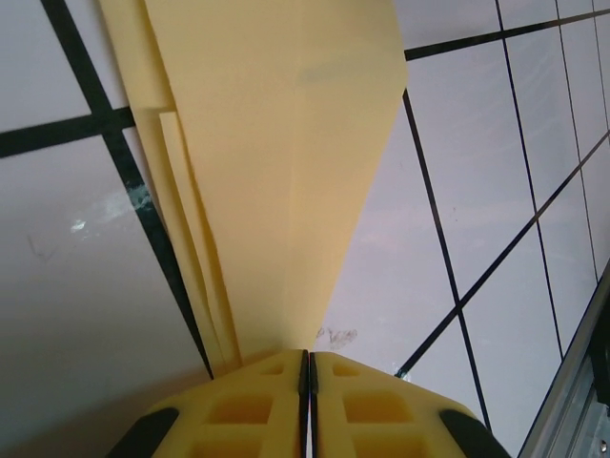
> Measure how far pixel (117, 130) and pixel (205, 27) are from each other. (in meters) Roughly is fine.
0.03
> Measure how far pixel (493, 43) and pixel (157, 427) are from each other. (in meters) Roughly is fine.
0.21
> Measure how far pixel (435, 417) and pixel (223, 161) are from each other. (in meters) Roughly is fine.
0.07
